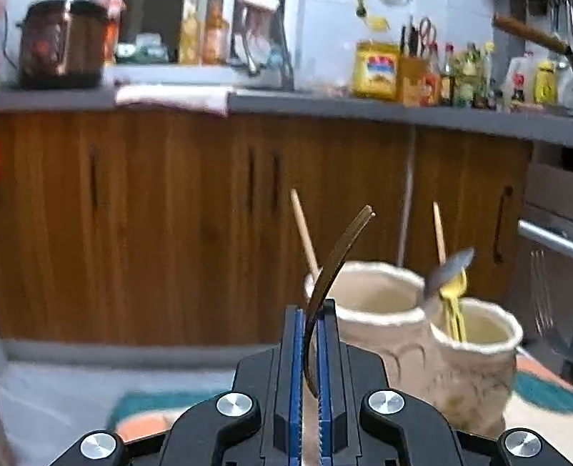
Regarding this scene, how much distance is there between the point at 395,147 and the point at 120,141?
719 millimetres

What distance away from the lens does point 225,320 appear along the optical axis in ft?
3.98

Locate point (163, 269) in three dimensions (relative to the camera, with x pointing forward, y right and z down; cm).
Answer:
(113.3, -32.6, 9.9)

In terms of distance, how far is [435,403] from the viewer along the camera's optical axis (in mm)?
269

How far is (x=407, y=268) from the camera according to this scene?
1.21 m

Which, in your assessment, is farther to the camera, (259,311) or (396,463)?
(259,311)

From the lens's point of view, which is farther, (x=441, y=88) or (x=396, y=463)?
(x=441, y=88)

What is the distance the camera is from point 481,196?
0.85 meters

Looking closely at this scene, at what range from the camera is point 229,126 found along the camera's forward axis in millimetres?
1058

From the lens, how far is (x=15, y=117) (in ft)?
3.08

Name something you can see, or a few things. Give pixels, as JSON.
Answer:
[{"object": "slim gold fork", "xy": [337, 266]}]

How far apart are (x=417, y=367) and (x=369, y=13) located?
5.276 ft

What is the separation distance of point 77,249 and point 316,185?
0.66 m

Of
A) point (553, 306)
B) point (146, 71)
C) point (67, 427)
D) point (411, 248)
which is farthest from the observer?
point (146, 71)

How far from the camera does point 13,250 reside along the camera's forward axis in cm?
103.8

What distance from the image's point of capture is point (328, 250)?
3.952ft

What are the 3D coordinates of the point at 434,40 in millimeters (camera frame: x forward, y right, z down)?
(1372, 510, -670)

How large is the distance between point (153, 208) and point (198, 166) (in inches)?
6.21
